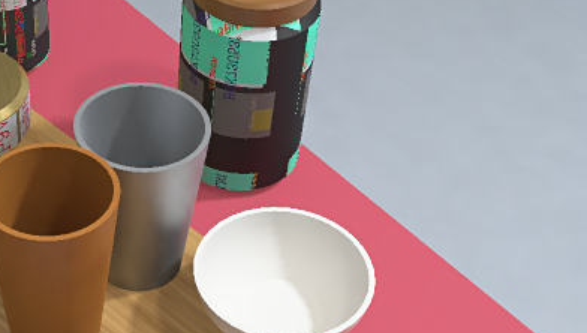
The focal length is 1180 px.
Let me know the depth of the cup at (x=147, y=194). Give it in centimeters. Depth: 58.9 centimeters.
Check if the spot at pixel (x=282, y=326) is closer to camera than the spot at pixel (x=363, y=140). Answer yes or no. Yes.
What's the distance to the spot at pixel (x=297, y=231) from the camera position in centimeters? Roughly 66.1 centimeters.
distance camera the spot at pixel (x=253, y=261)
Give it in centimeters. It's 66.1 centimeters away.
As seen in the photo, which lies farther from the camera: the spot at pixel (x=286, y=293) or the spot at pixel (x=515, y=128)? The spot at pixel (x=515, y=128) lies farther out.
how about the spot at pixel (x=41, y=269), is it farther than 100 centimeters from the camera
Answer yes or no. No.
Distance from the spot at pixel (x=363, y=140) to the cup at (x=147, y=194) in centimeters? Approximately 142.3 centimeters.
